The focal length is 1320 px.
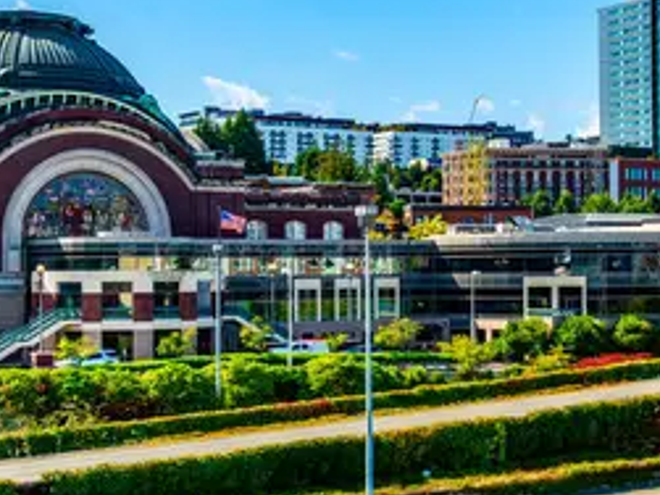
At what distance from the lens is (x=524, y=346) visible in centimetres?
6879

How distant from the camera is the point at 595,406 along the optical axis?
4438 cm

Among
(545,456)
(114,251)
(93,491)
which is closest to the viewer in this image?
(93,491)

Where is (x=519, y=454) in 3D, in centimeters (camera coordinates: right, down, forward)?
(625, 682, 4318)

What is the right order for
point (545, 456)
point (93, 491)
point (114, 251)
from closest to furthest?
point (93, 491) < point (545, 456) < point (114, 251)

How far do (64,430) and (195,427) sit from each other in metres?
4.31

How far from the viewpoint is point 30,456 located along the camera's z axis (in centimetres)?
4220

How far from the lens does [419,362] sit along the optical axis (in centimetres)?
6898

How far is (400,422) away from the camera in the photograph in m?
44.5

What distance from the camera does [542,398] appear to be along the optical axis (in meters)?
49.6

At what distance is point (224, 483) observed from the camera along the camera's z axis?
3831 centimetres

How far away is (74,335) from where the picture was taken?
2830 inches

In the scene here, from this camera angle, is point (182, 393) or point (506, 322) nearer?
point (182, 393)

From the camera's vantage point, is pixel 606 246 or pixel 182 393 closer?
pixel 182 393

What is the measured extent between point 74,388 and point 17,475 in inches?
333

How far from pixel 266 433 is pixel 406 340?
32.1 meters

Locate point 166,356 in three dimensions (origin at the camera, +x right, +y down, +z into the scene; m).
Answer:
(-8.57, 5.78, 70.47)

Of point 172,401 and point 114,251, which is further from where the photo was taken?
point 114,251

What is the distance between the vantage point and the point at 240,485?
38528 millimetres

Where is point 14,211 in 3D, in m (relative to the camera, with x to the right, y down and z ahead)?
(-18.95, -2.13, 81.08)

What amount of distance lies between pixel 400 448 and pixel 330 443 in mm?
2245

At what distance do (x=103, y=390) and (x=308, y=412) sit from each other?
7220 millimetres

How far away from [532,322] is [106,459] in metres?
34.8
